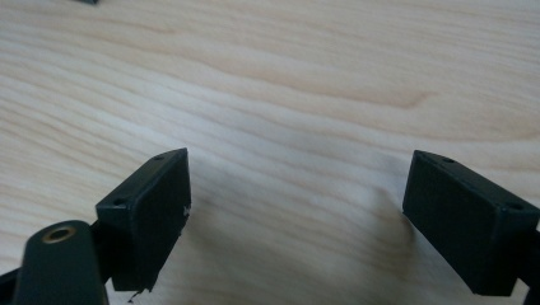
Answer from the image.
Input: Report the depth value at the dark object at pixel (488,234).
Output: 0.071 m.
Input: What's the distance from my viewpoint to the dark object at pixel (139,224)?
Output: 0.073 m.
